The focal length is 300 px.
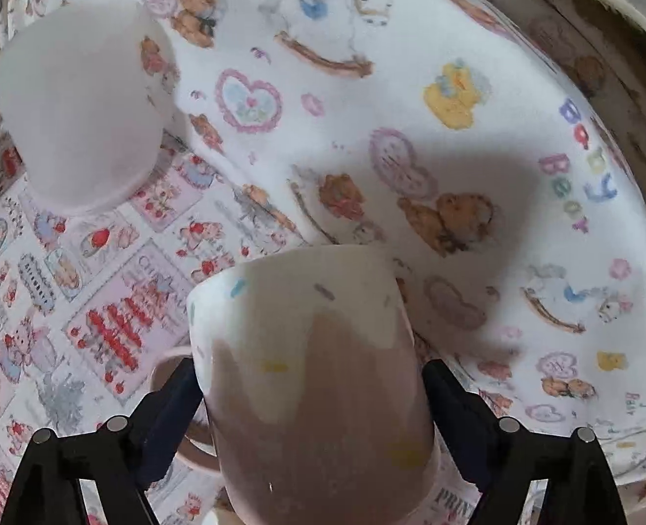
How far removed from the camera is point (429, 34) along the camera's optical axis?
0.187ft

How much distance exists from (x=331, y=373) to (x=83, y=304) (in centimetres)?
13.9

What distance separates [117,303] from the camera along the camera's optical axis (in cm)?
13.0

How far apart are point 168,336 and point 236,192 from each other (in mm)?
92

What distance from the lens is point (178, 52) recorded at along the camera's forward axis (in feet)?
0.35

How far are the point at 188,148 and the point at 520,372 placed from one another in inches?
9.62

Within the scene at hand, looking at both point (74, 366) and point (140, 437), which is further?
point (74, 366)

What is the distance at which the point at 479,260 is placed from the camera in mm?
105

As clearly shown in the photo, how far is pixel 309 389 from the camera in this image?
72mm

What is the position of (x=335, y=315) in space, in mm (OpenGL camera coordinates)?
(3, -14, -80)

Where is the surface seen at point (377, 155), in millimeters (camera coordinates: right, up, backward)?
(19, 38, -100)

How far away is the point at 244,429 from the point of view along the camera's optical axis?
0.07 meters

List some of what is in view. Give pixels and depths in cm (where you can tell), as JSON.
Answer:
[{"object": "pink-and-white speckled mug", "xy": [317, 390], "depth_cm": 7.2}, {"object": "frosted cup", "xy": [77, 111]}]

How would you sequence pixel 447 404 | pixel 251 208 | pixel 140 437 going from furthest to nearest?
1. pixel 251 208
2. pixel 447 404
3. pixel 140 437

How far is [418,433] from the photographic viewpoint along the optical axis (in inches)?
3.14

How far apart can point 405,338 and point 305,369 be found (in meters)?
0.04

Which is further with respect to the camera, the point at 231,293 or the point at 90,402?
the point at 90,402

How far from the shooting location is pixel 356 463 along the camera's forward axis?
68 millimetres
